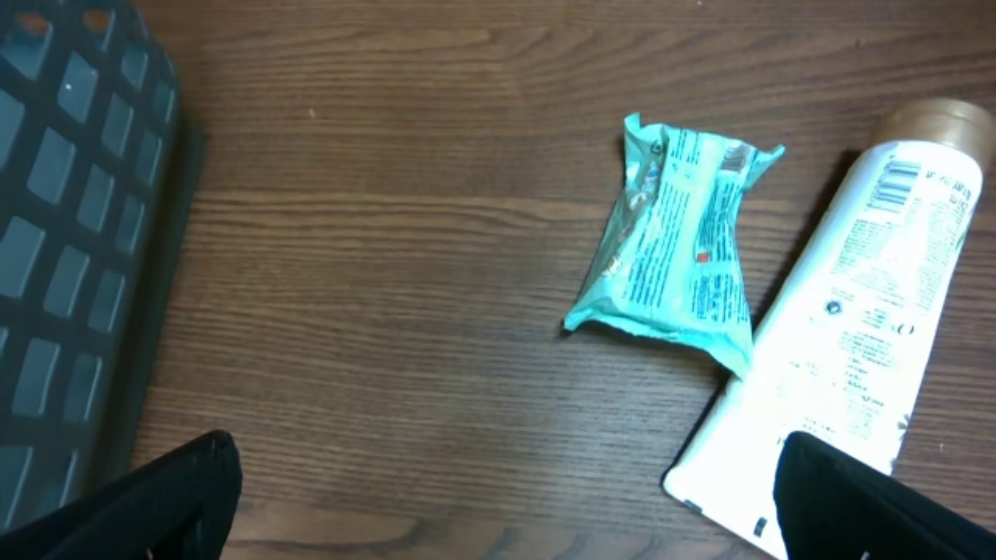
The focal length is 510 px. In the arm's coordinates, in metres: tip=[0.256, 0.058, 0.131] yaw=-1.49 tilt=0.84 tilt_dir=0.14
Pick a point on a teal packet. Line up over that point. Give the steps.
Teal packet: pixel (662, 290)
Going straight down, the gripper lands at: (517, 474)
Error right in the picture: about 0.064 m
Error up in the picture: about 0.075 m
Picture right, in the arm's axes = (cos(yaw), sin(yaw)) = (cos(-1.49), sin(-1.49)) = (0.081, -0.997)
Picture up, in the arm's axes = (-sin(yaw), cos(yaw)) = (0.997, 0.081)
Move = error right * picture right + error up * picture up = 0.064 * (0.081, -0.997) + 0.075 * (0.997, 0.081) = (0.080, -0.058) m
Goal = tip + move = (0.256, 0.058) + (0.080, -0.058) = (0.336, 0.000) m
Length of the move = sqrt(0.080^2 + (-0.058)^2) = 0.099 m
Lined up before moving (within 0.02 m)? 0.099 >= 0.02, so no
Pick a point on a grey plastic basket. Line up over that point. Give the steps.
Grey plastic basket: pixel (87, 80)
Going straight down, the gripper lands at: (517, 474)
Error right in the picture: about -0.165 m
Error up in the picture: about 0.142 m
Picture right, in the arm's axes = (cos(yaw), sin(yaw)) = (cos(-1.49), sin(-1.49)) = (0.081, -0.997)
Picture up, in the arm's axes = (-sin(yaw), cos(yaw)) = (0.997, 0.081)
Move = error right * picture right + error up * picture up = -0.165 * (0.081, -0.997) + 0.142 * (0.997, 0.081) = (0.128, 0.176) m
Goal = tip + move = (0.256, 0.058) + (0.128, 0.176) = (0.384, 0.234) m
Length of the move = sqrt(0.128^2 + 0.176^2) = 0.218 m
Lined up before moving (within 0.02 m)? 0.218 >= 0.02, so no
